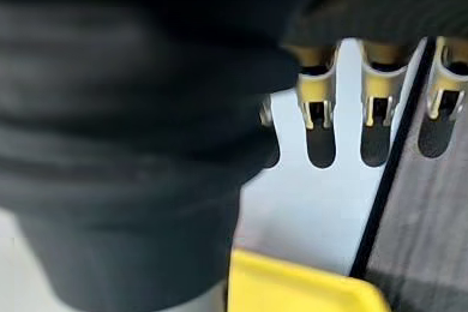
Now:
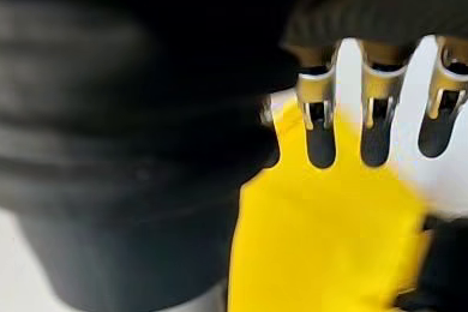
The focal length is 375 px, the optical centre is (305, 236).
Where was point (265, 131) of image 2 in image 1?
on the gripper
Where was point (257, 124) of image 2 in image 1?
on the gripper
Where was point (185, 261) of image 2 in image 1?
on the gripper
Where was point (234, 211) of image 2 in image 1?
on the gripper
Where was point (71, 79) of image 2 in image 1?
on the gripper
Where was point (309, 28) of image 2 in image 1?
on the gripper
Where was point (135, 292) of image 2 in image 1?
on the gripper
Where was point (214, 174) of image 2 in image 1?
on the gripper
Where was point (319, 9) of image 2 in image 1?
on the gripper
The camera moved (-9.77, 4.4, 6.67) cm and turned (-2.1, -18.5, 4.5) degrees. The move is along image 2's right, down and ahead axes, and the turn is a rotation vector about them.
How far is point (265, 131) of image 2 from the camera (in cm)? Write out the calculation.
Match in image 1: it moves with the camera, so can't triangulate
Depth by eye ≈ 6.8 cm
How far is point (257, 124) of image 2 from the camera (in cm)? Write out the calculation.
Match in image 1: it moves with the camera, so can't triangulate
Depth by eye ≈ 6.5 cm
